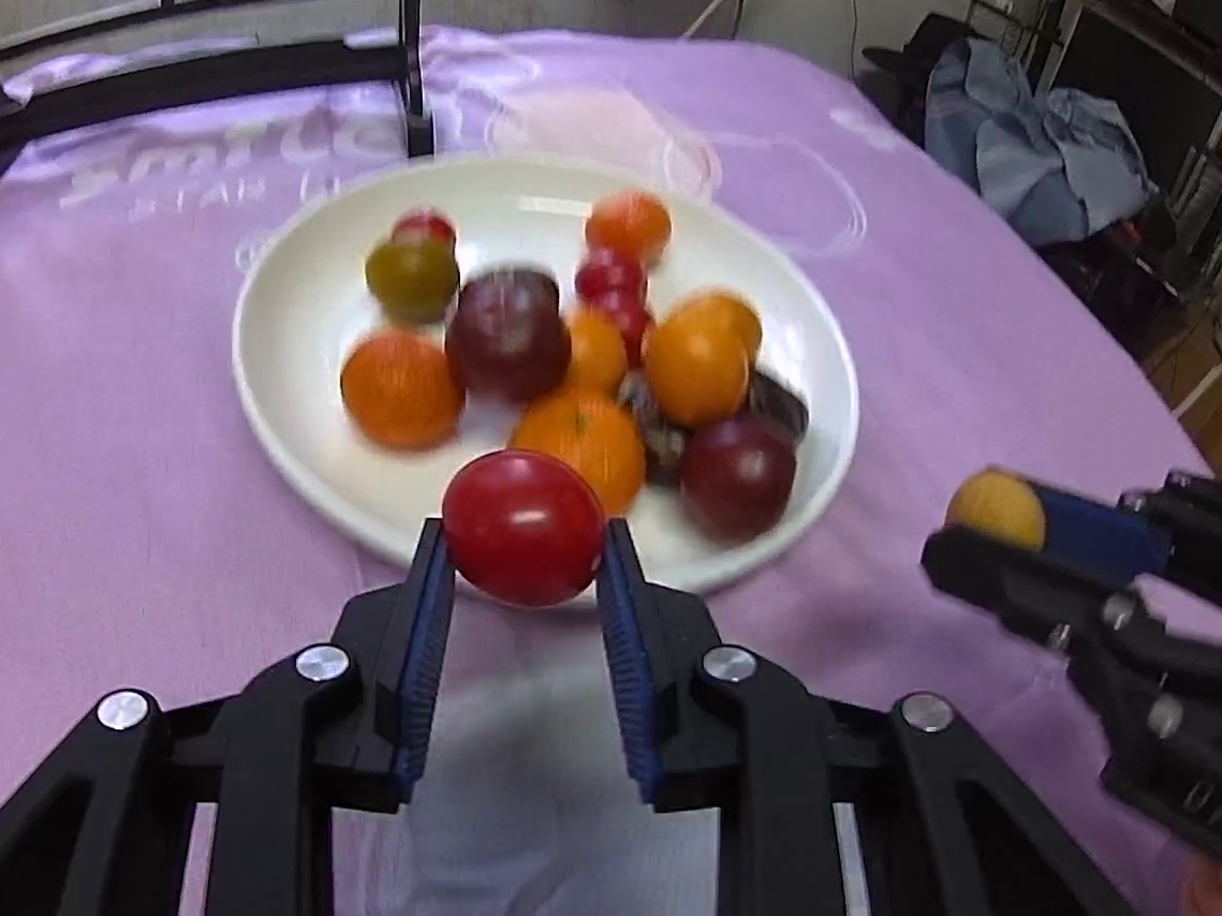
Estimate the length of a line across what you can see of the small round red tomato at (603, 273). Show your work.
Actual size ≈ 3.1 cm
Opposite edges: (575, 275), (644, 272)
Size in pixels = √((644 - 575)² + (275 - 272)²) = 69 px
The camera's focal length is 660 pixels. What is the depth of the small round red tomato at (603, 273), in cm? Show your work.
Depth = focal length · actual size / size in pixels = 660 · 3.1 / 69 = 29.7 cm
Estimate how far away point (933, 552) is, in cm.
12.2
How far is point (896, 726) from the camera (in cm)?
6.2
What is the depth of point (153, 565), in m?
0.197
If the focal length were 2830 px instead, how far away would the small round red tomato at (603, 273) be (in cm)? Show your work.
Depth = focal length · actual size / size in pixels = 2830 · 3.1 / 69 = 127.1 cm
